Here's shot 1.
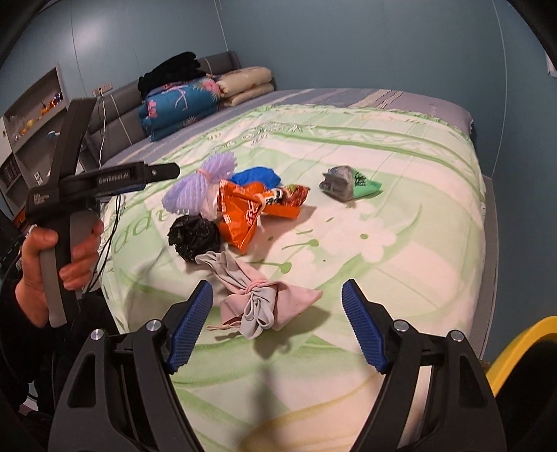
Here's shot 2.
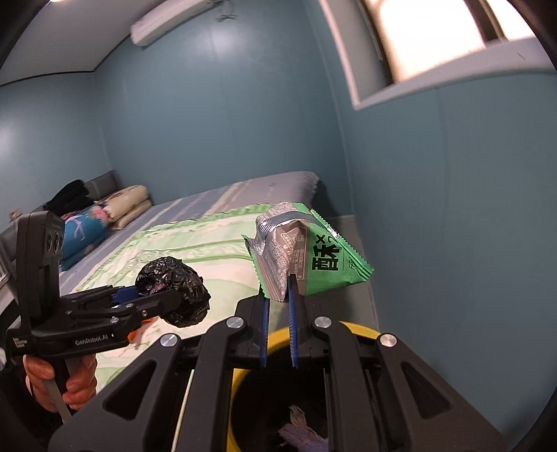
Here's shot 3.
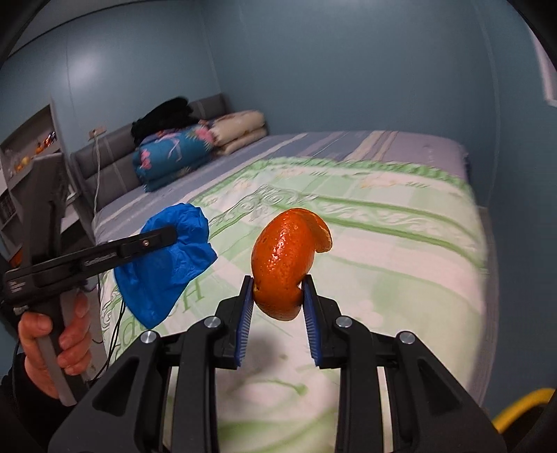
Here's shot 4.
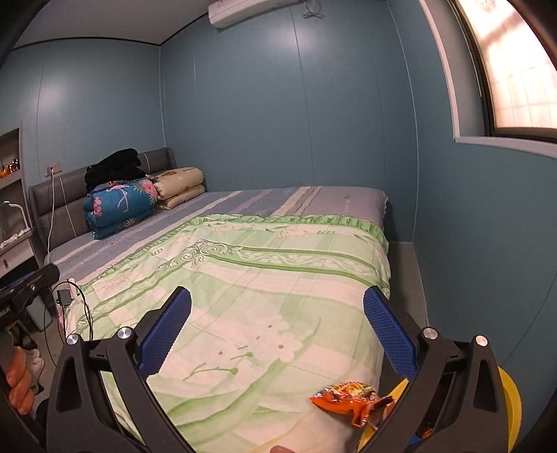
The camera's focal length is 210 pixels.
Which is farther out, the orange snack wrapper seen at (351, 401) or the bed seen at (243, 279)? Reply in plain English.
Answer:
Between the orange snack wrapper seen at (351, 401) and the bed seen at (243, 279), the one lying at greater depth is the bed.
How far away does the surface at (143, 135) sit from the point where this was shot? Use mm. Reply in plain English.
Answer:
The distance from the camera to the surface at (143, 135) is 2021 millimetres.
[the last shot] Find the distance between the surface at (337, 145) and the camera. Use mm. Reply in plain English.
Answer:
The camera depth at the surface at (337, 145) is 1563 millimetres.
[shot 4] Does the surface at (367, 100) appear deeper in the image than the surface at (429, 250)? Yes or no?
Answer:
Yes.
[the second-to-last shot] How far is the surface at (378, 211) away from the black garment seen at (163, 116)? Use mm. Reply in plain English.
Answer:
The straight-line distance between the surface at (378, 211) and the black garment seen at (163, 116) is 1617 millimetres.
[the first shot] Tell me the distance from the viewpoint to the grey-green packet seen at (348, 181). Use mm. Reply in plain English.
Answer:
The picture puts the grey-green packet seen at (348, 181) at a depth of 267 millimetres.
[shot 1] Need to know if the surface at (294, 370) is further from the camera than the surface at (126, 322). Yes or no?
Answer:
No.
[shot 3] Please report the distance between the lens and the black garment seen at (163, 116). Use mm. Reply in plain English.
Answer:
The distance from the camera to the black garment seen at (163, 116) is 1314 millimetres.
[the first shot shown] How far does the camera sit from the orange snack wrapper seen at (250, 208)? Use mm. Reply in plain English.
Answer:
The orange snack wrapper seen at (250, 208) sits 237 millimetres from the camera.
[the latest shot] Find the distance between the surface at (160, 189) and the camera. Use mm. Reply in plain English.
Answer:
The range from the camera to the surface at (160, 189) is 1648 millimetres.
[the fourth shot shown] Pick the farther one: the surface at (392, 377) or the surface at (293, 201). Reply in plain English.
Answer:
Of the surface at (392, 377) and the surface at (293, 201), the one farther from the camera is the surface at (293, 201).
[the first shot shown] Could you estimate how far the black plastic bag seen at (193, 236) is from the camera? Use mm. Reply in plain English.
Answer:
Measured from the camera, the black plastic bag seen at (193, 236) is 231 millimetres away.
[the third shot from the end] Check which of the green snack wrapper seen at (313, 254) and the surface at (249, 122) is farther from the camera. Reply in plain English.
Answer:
Seen from the camera, of the green snack wrapper seen at (313, 254) and the surface at (249, 122) the further one is the surface at (249, 122).
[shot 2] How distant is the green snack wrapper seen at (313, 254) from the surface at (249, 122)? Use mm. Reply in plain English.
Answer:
From the surface at (249, 122) to the green snack wrapper seen at (313, 254) it is 1731 millimetres.
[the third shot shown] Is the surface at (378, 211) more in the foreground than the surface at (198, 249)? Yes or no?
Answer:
No.
